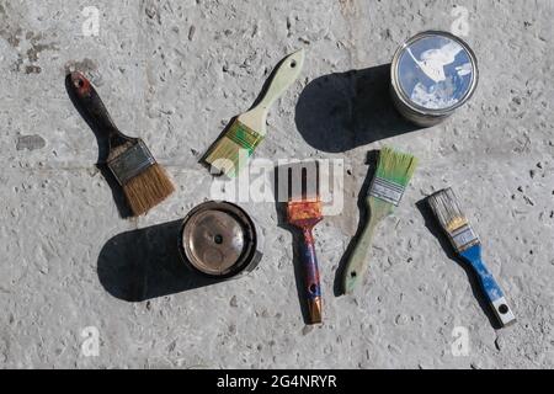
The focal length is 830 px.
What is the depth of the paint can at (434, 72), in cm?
212.5
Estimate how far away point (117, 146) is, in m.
2.242
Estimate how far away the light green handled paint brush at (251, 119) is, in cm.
226.4
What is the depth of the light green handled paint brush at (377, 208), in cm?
223.6
